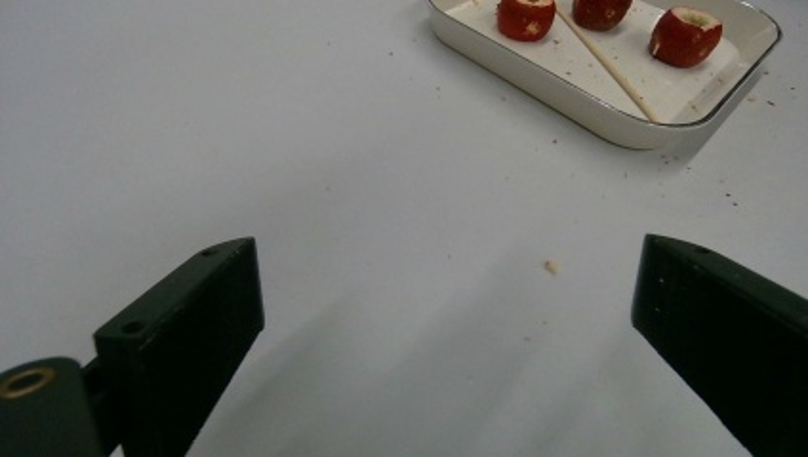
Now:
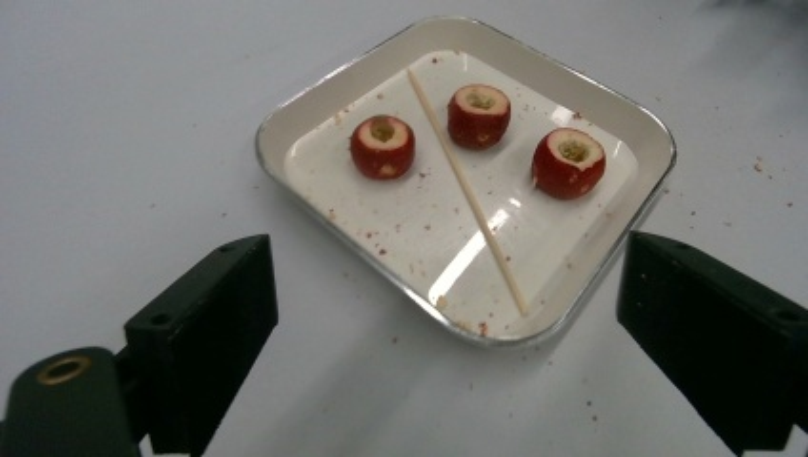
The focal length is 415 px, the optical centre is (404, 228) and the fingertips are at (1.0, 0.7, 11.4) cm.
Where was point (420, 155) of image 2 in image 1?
[554, 26]
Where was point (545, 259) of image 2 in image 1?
[672, 102]
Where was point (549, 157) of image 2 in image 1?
[674, 20]
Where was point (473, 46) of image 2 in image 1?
out of view
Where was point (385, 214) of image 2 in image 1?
[533, 60]
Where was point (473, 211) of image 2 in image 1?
[605, 67]
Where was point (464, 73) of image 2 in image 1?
out of view
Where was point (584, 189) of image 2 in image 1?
[702, 53]
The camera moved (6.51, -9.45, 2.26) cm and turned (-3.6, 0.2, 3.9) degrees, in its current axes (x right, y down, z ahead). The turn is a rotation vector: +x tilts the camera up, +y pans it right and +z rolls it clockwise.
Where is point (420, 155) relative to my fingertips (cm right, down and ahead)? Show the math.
Match in image 1: (554, 26)
Lens distortion: small
Corrected for the turn = (554, 26) rotated by (3.6, -0.2, -3.9) degrees = (542, -17)
Parallax in y = -17 - 155 = -172 px
Pixels from centre = -17 - 228 = -245 px
Depth = (focal length * move down - pixels from centre * move ahead) / parallax = (415 * (-9.45) - (-245) * 2.26) / (-172) = (-3921.75 - (-553.7)) / (-172) = -3368.05 / (-172) = 19.6 cm
Right of the camera = (x - centre x) * depth / focal length = (420 - 404) * 19.6 / 415 = 0.8 cm
Down from the camera = (y - centre y) * depth / focal length = (155 - 228) * 19.6 / 415 = -3.4 cm
From the fingertips = (right, down, depth) - fingertips = (0.8, -3.4, 19.6) - (1.0, 0.7, 11.4) = (-0.2, -4.1, 8.2) cm
Between the fingers? no
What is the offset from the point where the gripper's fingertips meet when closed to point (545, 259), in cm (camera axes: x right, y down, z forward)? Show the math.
Match in image 1: (672, 102)
Lens distortion: small
Corrected for the turn = (672, 102) rotated by (3.6, -0.2, -3.9) degrees = (666, 55)
Parallax in y = 55 - 259 = -204 px
Pixels from centre = 55 - 228 = -173 px
Depth = (focal length * move down - pixels from centre * move ahead) / parallax = (415 * (-9.45) - (-173) * 2.26) / (-204) = (-3921.75 - (-390.98)) / (-204) = -3530.77 / (-204) = 17.3 cm
Right of the camera = (x - centre x) * depth / focal length = (545 - 404) * 17.3 / 415 = 5.9 cm
Down from the camera = (y - centre y) * depth / focal length = (259 - 228) * 17.3 / 415 = 1.3 cm
From the fingertips = (right, down, depth) - fingertips = (5.9, 1.3, 17.3) - (1.0, 0.7, 11.4) = (4.9, 0.6, 5.9) cm
Between the fingers? no
